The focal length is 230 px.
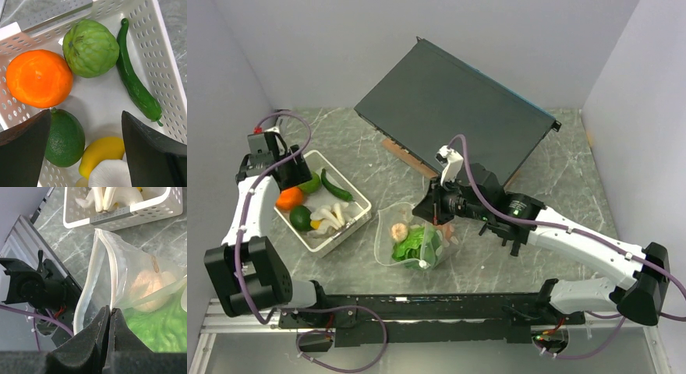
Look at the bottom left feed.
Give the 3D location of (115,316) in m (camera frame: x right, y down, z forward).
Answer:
(0.012, 0.019, 0.121)

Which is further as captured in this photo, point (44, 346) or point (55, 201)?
point (55, 201)

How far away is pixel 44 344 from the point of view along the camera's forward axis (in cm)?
54.2

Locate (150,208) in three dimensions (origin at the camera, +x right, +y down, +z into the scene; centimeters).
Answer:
(9.0, -11.2, 35.6)

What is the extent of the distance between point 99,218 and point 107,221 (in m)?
0.014

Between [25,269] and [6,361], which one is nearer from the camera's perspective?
[6,361]

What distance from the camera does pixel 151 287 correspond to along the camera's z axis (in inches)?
7.12

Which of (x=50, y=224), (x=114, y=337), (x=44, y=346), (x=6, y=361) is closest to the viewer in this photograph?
(x=6, y=361)

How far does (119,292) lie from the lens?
0.149 metres

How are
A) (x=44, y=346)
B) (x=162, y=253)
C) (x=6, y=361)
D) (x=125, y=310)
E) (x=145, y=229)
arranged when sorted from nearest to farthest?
(x=6, y=361) < (x=125, y=310) < (x=162, y=253) < (x=145, y=229) < (x=44, y=346)

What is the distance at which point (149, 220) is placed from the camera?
1.330 feet

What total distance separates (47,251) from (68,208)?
0.565 feet

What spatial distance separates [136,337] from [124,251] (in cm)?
9.6

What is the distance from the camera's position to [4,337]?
0.651 metres

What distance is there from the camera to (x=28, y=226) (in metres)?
0.660

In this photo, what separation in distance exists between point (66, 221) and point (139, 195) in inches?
5.59

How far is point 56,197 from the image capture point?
0.607 meters

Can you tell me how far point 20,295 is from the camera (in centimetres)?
41.9

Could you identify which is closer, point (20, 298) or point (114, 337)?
point (114, 337)

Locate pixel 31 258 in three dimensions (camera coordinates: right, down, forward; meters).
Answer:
(-0.159, -0.058, 0.628)

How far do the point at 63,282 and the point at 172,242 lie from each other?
0.251 metres

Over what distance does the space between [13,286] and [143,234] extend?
246mm

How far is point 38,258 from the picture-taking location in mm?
563
